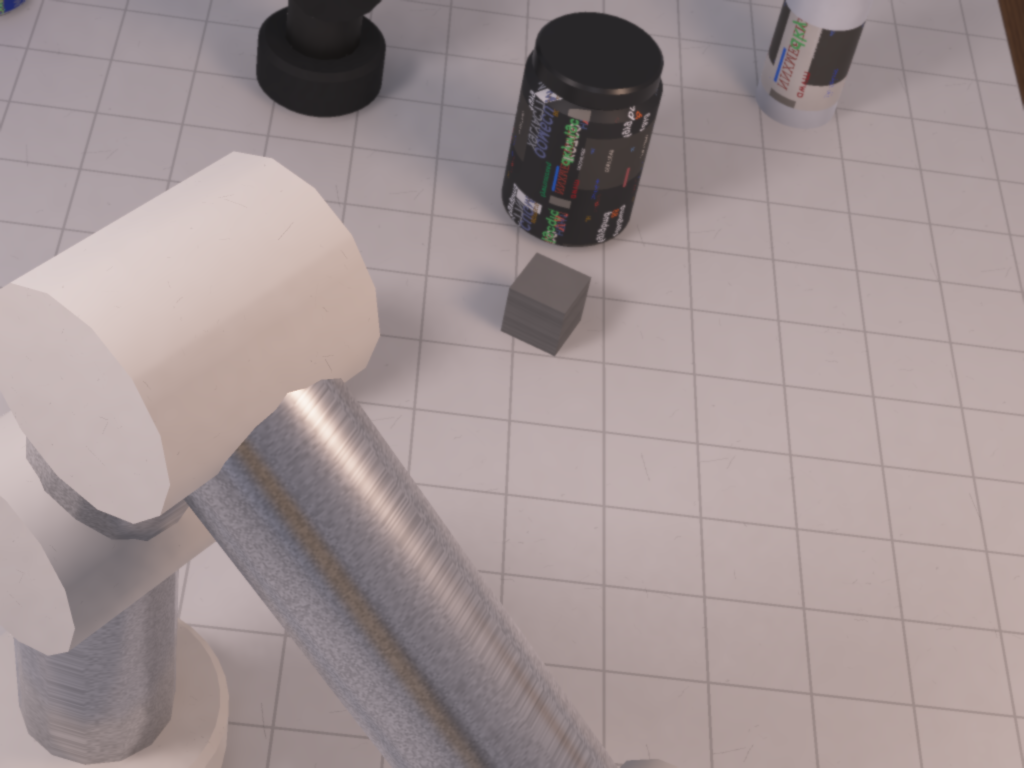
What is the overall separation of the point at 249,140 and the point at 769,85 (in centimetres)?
34.0

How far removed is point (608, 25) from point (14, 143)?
0.358m

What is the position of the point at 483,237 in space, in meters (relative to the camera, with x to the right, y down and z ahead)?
(-0.017, -0.087, 1.135)

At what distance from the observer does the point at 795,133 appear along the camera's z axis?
124.6 cm

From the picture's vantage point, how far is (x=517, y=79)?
124.1 cm

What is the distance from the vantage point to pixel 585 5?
1.307m

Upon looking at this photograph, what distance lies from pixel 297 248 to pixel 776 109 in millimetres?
691

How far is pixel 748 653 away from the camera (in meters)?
0.957

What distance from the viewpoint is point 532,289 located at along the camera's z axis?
1061mm

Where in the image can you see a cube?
(545, 304)

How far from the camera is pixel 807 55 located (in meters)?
1.208

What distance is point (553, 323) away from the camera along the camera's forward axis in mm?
1061

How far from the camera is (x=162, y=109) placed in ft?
3.841

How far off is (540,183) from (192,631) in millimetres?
362

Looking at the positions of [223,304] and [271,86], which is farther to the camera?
[271,86]

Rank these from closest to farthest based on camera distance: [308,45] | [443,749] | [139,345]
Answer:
[139,345]
[443,749]
[308,45]

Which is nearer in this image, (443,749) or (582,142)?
(443,749)

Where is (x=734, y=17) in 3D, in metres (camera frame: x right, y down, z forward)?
(0.154, -0.254, 1.323)
